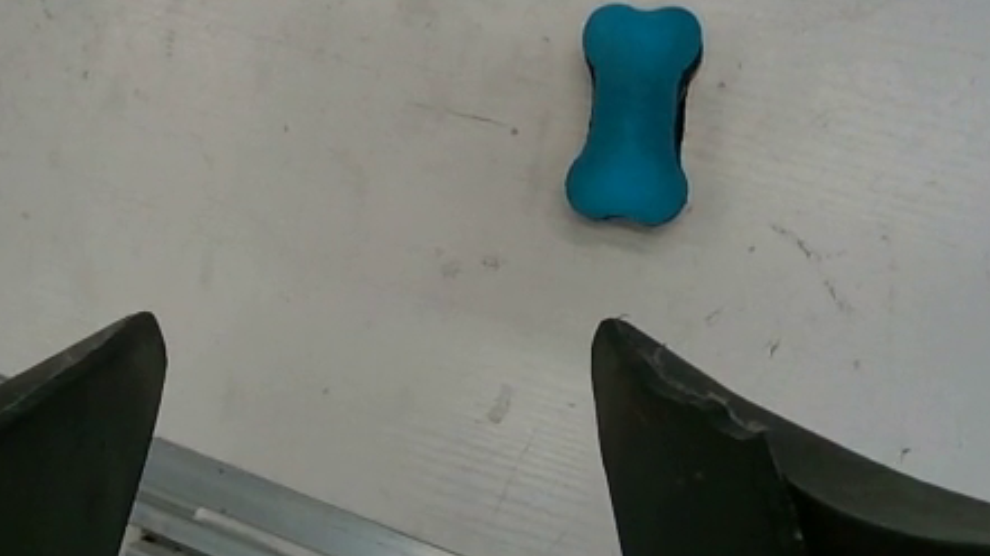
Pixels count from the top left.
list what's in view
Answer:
blue bone-shaped object, two dark gripper fingers, white surface, metal rail
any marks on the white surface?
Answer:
Yes, it has scattered dark scuffs, specks and thin scratches.
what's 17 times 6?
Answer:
102
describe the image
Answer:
A blue bone-shaped object lies on a scuffed white surface beyond two open dark gripper fingers, with a metal rail along the bottom edge.
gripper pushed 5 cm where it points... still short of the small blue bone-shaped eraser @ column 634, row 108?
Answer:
yes
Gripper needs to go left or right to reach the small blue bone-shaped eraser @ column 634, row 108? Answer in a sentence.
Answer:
In this image, the small blue bone-shaped eraser @ column 634, row 108 sits on the gripper's right.
